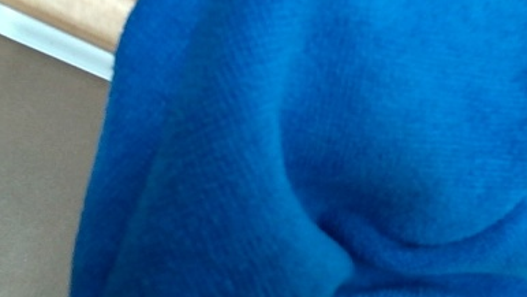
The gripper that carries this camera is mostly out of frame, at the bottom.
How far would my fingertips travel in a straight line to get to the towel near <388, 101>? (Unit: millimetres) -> About 98 millimetres.
